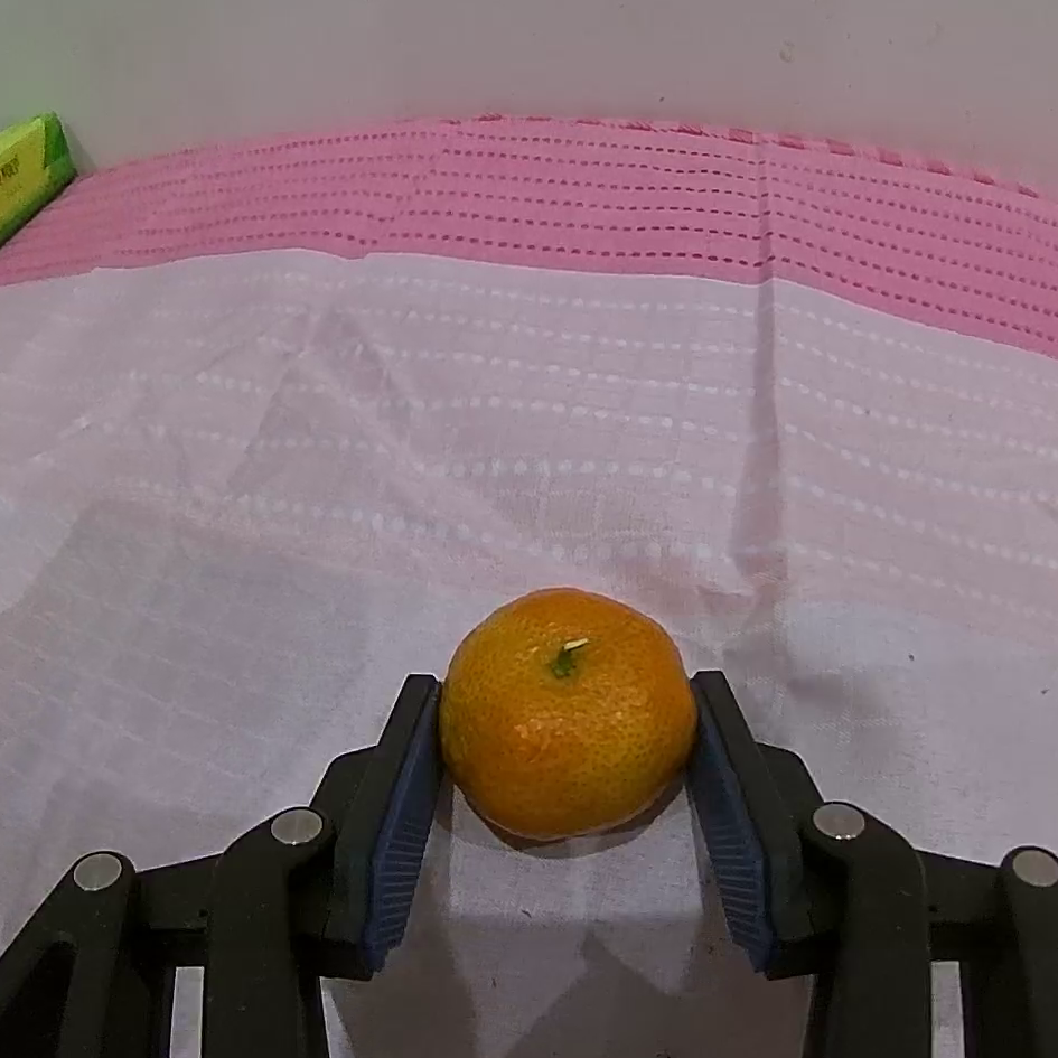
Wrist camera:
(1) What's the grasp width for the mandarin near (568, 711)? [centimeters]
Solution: Approximately 3.9 cm
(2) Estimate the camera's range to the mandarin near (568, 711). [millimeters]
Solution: Approximately 94 mm
